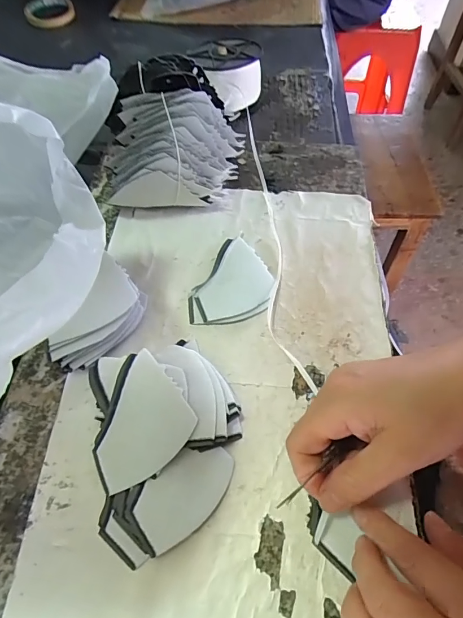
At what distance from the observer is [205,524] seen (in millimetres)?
251

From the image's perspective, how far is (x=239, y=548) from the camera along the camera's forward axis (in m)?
0.24

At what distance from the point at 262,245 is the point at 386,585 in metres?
0.28

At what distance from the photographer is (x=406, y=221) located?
0.79 metres

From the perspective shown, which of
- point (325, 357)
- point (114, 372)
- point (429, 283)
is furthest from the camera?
point (429, 283)

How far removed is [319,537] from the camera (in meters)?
0.24

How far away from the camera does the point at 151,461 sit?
0.859 ft

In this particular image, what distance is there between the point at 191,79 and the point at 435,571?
473 mm

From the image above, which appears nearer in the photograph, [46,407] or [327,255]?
[46,407]

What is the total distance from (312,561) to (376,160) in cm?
83.2

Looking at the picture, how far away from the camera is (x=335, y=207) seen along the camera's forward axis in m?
0.42

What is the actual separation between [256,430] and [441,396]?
12.9 centimetres

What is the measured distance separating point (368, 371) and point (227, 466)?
0.12 m

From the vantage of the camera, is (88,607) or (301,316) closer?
(88,607)

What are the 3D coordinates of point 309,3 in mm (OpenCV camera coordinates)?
(144, -562, 764)

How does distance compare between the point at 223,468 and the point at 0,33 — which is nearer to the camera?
the point at 223,468

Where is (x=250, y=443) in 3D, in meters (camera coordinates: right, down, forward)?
(0.014, 0.096, 0.283)

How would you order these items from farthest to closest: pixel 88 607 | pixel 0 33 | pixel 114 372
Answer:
pixel 0 33 → pixel 114 372 → pixel 88 607

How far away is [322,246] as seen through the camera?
392 mm

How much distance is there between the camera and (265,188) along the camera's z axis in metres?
0.44

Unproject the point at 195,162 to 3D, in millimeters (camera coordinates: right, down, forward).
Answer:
(-34, -136, 383)

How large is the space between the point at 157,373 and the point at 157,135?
22.0 centimetres

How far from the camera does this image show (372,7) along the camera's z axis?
1.23 m
